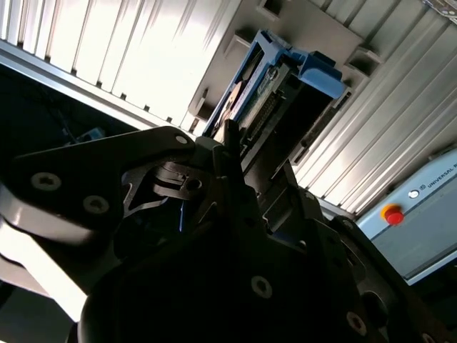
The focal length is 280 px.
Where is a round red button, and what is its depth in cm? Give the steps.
Location: (392, 212)
Edge pixels: (386, 221), (400, 206)
Apparent size = sqrt((400 - 386)**2 + (221 - 206)**2) = 21 px
True size ~ 3.8 cm
Depth = focal length * true size / apparent size = 280 * 3.8 / 21 = 50.7 cm
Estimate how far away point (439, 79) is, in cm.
42.3
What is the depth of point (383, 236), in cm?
54.0
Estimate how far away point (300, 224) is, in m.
0.110
